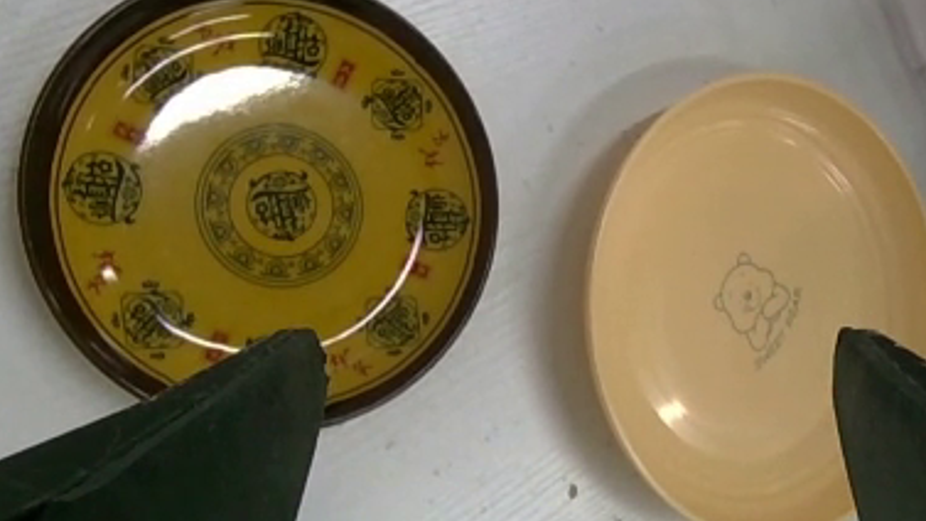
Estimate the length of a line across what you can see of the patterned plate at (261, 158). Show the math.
Real size ≈ 14.8 cm
Opposite edges: (24, 157), (494, 218)
Apparent size = √((494 − 24)² + (218 − 157)²) = 474 px
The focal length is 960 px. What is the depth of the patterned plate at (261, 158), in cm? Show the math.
Depth = focal length × real size ÷ apparent size = 960 × 14.8 ÷ 474 = 30.0 cm
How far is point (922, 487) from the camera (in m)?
0.11
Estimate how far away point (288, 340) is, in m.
0.14
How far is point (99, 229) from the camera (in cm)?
28.9
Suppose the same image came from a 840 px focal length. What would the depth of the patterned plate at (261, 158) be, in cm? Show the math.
Depth = focal length × real size ÷ apparent size = 840 × 14.8 ÷ 474 = 26.2 cm
